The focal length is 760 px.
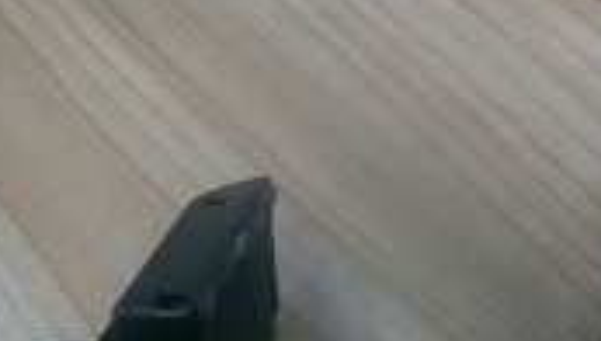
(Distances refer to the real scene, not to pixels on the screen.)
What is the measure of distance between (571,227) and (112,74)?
0.268 ft

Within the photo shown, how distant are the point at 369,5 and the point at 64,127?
0.06 m

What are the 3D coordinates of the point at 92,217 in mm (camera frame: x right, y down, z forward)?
(-32, 7, 120)

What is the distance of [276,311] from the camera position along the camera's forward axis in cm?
10.8

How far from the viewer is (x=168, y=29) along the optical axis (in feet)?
0.46

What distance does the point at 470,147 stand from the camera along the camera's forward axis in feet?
0.40

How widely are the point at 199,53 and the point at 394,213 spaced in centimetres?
4.7

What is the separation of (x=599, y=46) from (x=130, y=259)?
0.286ft

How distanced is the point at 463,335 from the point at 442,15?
0.202 feet

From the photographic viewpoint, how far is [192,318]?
0.223 ft

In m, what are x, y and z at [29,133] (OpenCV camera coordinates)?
(-0.044, -0.006, 0.130)

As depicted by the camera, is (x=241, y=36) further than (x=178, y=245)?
Yes

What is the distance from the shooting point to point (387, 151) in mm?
122

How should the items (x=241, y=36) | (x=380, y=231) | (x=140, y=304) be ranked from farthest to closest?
1. (x=241, y=36)
2. (x=380, y=231)
3. (x=140, y=304)

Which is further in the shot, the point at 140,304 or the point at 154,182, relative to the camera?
the point at 154,182

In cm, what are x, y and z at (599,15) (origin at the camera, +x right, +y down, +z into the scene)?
(5.5, -2.8, 13.4)

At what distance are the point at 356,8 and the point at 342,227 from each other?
0.150 ft

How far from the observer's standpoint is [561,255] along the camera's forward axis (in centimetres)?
10.9

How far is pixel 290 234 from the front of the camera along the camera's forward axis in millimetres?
115

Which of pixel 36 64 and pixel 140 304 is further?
pixel 36 64

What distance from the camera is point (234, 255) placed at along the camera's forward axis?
0.257 feet

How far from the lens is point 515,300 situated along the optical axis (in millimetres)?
106

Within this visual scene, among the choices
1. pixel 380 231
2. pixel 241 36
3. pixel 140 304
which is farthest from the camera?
pixel 241 36
